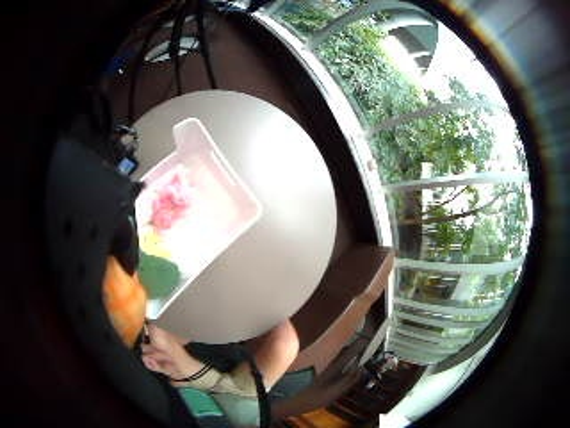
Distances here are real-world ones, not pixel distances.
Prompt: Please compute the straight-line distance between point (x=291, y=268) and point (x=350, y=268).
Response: ~905mm

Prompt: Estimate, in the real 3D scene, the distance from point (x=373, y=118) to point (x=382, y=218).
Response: ~1104mm

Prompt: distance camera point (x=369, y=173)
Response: ~1260mm

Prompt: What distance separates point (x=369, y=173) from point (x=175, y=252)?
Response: ~1578mm

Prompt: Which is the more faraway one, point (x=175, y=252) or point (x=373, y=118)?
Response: point (x=373, y=118)

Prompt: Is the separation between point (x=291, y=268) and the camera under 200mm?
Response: nope

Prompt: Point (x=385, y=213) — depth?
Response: ~1430mm

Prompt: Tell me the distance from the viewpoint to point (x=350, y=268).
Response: ~1103mm

